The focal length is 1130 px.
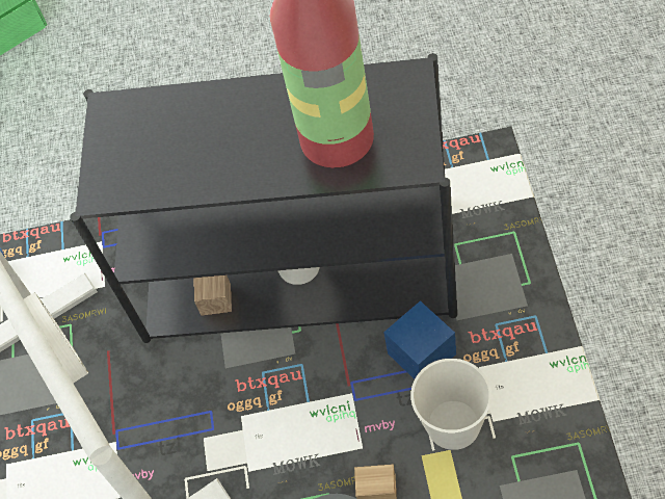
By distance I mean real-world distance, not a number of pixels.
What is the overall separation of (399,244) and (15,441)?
1.687ft

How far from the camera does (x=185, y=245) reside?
127.1 cm

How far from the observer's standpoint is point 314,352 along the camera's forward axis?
4.405 ft

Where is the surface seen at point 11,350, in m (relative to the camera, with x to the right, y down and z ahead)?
(-0.398, 0.126, 1.394)

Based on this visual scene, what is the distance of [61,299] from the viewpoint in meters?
1.410

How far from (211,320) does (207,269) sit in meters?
0.140

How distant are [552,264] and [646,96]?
3.768ft

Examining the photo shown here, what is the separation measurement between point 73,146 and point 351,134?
5.042 feet

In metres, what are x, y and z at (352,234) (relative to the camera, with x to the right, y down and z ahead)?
(0.022, -0.017, 1.252)

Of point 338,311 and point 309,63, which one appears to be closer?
point 309,63

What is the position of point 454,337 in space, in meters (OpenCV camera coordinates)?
(0.138, 0.100, 1.280)

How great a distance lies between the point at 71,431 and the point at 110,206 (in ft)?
1.080

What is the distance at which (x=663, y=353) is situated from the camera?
6.839ft

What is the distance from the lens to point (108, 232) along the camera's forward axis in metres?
1.469

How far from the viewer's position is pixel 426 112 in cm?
115.5

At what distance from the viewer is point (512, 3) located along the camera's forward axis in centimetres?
256.4

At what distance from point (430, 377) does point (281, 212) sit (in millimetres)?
250

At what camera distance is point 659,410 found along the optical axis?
2030mm

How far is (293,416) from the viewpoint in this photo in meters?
1.304
